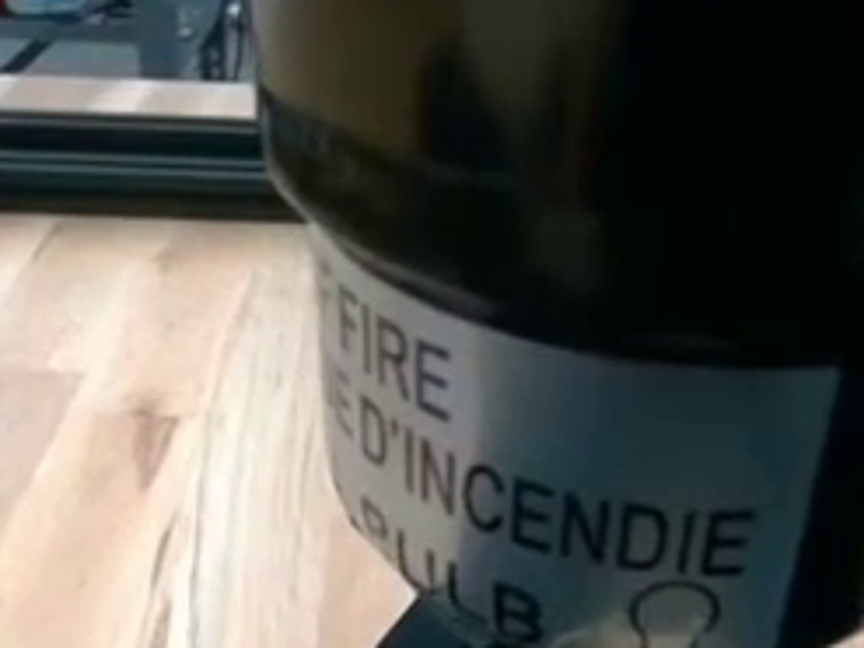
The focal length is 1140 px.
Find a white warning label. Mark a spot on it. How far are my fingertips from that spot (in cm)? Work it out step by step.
Where the fingertips would meet: at (572, 597), depth ≈ 11.0 cm
White warning label: at (571, 481), depth ≈ 6.0 cm
Ahead = object depth − fingertip depth = 6.0 − 11.0 = -5.0 cm
Right of the fingertips ≈ -0.5 cm
Down from the fingertips ≈ -1.5 cm
Distance = √(ahead² + right² + down²) = √((-5.0)² + (-0.5)² + (-1.5)²) = 5.2 cm
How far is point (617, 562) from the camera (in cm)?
6.2
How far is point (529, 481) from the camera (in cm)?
6.1
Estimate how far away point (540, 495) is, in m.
0.06
